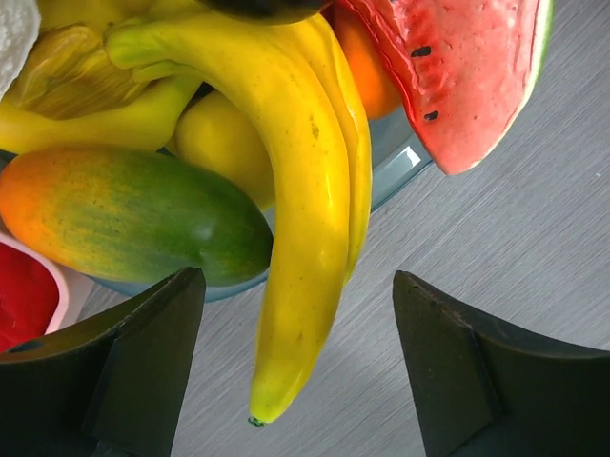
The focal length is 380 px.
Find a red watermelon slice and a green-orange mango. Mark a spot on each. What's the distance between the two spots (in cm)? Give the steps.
Red watermelon slice: pixel (457, 67), depth: about 13.7 cm
Green-orange mango: pixel (133, 214), depth: about 14.5 cm
Offset across the image: about 13.4 cm
Depth offset = 14.5 - 13.7 = 0.8 cm
Total distance = sqrt(offset across the image^2 + depth offset^2) = sqrt(13.4^2 + 0.8^2) = 13.4 cm
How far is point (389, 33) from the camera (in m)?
0.136
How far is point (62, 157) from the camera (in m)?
0.150
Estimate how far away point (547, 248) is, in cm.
29.0
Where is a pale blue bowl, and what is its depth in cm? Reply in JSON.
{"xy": [400, 171], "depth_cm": 18.2}
